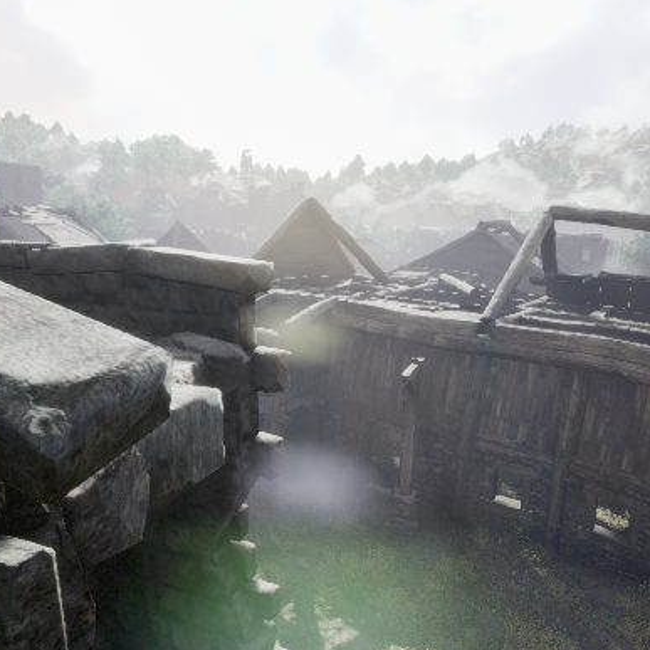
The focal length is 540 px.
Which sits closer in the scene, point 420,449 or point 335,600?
point 335,600

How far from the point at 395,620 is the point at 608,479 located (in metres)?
6.29

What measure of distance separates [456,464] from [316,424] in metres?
4.69

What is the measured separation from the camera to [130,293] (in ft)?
16.2

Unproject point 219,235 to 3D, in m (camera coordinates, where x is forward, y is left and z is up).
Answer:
(67.96, 13.20, 10.48)

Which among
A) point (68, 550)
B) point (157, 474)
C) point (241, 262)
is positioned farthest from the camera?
point (241, 262)

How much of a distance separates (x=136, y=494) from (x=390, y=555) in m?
12.0

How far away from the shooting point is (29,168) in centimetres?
5007

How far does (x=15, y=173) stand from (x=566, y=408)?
5112cm

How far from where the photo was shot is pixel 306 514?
14.7 m

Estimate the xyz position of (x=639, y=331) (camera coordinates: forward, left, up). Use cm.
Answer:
(1444, -813, -29)

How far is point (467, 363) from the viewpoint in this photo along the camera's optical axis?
48.0ft

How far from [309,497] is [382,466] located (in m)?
3.76

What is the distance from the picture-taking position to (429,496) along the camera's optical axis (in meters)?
15.3

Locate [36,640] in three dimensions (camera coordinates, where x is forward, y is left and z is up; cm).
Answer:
(130, 77, -84)

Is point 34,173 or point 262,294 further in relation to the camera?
point 34,173

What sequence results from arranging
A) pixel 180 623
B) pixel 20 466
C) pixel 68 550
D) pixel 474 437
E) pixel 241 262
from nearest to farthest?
pixel 20 466
pixel 68 550
pixel 241 262
pixel 180 623
pixel 474 437

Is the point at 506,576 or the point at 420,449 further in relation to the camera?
the point at 420,449

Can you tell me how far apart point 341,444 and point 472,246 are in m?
18.2

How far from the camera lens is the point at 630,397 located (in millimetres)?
12588

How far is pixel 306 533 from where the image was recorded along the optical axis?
1375cm

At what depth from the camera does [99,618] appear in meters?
5.76

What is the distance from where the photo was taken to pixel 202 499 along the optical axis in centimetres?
498
